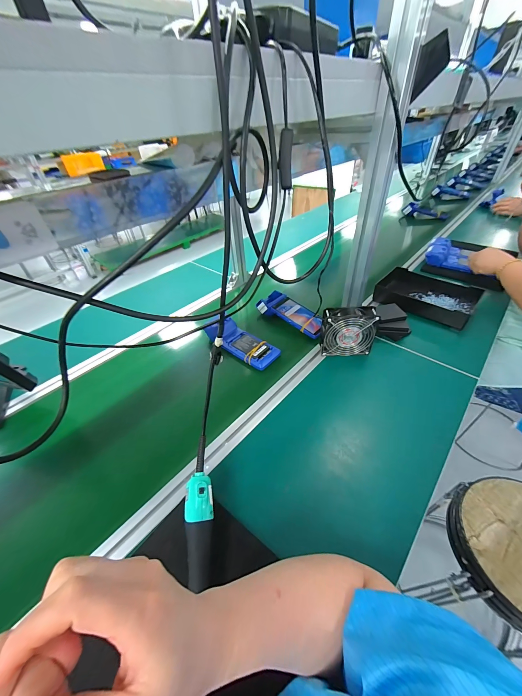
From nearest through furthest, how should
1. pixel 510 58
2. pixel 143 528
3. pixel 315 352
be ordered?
1. pixel 143 528
2. pixel 315 352
3. pixel 510 58

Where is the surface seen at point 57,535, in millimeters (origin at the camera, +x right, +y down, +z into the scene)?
(-396, 364, 501)

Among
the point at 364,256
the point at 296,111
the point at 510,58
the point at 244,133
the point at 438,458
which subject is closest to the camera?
the point at 244,133

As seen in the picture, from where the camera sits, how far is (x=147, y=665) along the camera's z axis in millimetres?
130

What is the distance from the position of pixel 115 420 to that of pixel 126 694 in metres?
0.497

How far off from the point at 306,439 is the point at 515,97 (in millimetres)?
2352

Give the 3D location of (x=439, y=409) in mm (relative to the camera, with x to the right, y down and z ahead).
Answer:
(358, 124, 519)

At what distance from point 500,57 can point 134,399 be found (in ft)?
8.469

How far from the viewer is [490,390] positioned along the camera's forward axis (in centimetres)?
85.5

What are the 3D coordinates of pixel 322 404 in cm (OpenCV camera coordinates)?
(13.3, 12.3, 56.1)

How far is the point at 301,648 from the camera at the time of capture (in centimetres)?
21.3

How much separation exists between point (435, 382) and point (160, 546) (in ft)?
1.984

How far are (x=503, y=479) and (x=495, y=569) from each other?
210 millimetres

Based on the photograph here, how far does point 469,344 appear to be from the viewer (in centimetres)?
64.3

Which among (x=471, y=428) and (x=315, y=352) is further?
(x=471, y=428)

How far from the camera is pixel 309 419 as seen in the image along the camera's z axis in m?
0.537

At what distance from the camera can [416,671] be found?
175 mm

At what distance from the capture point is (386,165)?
0.465 meters

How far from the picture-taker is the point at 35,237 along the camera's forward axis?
290 millimetres

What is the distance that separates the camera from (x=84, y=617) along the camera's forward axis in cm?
12.1

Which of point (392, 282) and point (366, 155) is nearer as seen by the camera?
point (366, 155)

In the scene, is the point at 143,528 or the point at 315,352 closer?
the point at 143,528

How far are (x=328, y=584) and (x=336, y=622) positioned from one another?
0.026m
